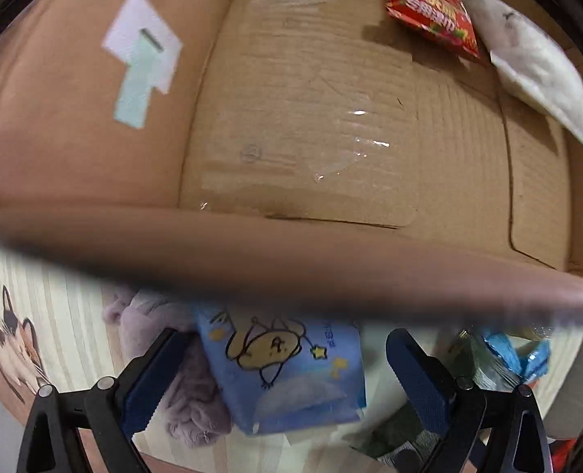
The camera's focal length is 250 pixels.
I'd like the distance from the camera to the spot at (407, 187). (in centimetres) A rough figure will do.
~10 centimetres

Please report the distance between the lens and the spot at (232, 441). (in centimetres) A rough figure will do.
~12 centimetres

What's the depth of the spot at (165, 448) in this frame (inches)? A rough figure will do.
~5 inches

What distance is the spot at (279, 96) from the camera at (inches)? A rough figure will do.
~4 inches

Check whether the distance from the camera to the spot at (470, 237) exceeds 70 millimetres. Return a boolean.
true

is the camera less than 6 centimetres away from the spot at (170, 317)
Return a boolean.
false

